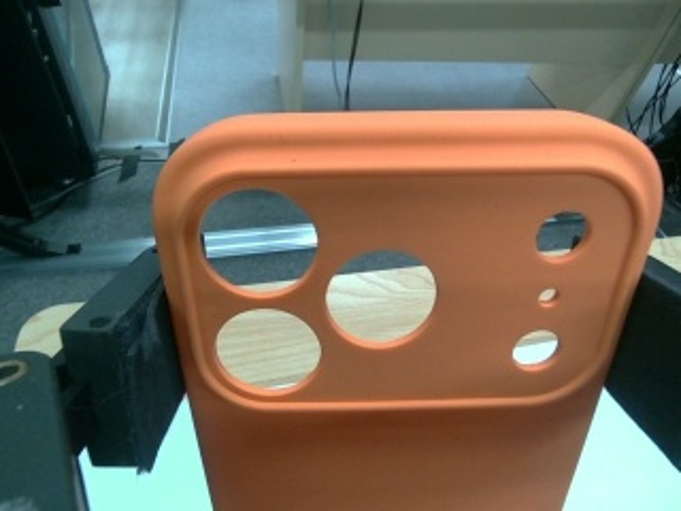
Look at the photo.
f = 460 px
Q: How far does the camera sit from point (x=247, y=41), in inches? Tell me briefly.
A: Estimated at 82.5 inches.
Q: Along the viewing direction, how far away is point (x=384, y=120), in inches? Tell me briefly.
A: Point (x=384, y=120) sits about 2.3 inches away.
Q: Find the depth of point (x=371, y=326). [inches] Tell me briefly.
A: Point (x=371, y=326) sits about 14.5 inches away.
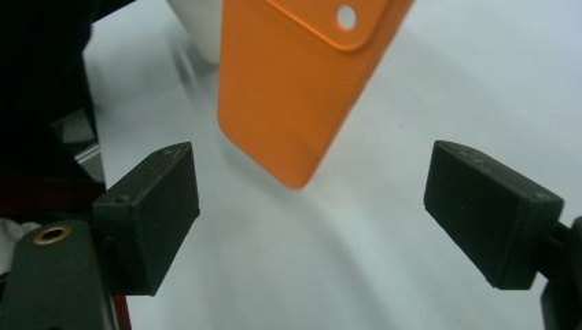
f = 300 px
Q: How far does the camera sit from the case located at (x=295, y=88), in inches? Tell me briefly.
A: Estimated at 5.2 inches.
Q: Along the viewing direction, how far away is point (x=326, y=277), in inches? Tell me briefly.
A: Point (x=326, y=277) sits about 7.7 inches away.
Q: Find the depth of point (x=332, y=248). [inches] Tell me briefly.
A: Point (x=332, y=248) sits about 8.0 inches away.
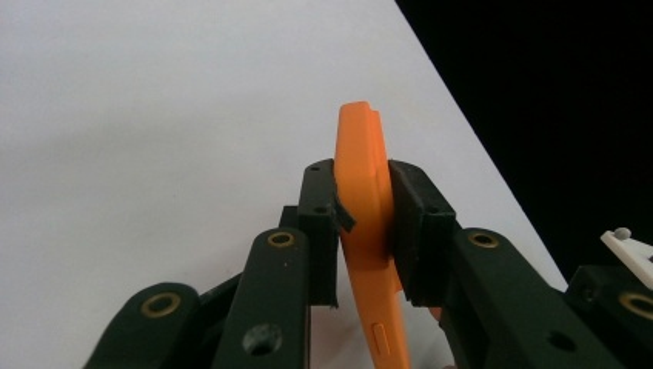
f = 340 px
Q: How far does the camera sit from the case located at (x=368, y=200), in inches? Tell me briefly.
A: Estimated at 3.7 inches.
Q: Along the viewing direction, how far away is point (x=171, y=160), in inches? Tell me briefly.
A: Point (x=171, y=160) sits about 8.0 inches away.
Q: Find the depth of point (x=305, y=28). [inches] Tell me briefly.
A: Point (x=305, y=28) sits about 13.2 inches away.
